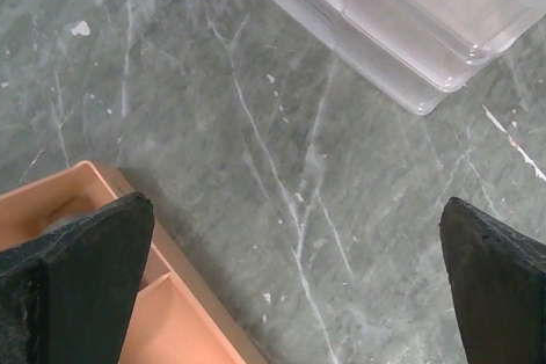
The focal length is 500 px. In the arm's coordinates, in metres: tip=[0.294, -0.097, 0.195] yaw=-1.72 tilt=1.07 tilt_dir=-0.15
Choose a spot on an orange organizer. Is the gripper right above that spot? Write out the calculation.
Orange organizer: at (172, 350)
Going straight down, the gripper lands at: (303, 220)
Gap right in the image ≈ -0.076 m
Gap up in the image ≈ -0.077 m
Image right, in the arm's axes = (cos(yaw), sin(yaw)) = (cos(-1.72), sin(-1.72)) = (-0.149, -0.989)
Image up, in the arm's axes = (-sin(yaw), cos(yaw)) = (0.989, -0.149)
Move = gap right × image right + gap up × image up = -0.076 × (-0.149, -0.989) + (-0.077) × (0.989, -0.149) = (-0.065, 0.087) m
Goal = tip + move = (0.294, -0.097) + (-0.065, 0.087) = (0.229, -0.010) m
Distance to move = √((-0.065)² + 0.087²) = 0.109 m
Lined up (within 0.02 m)? 0.109 ≥ 0.02, so no
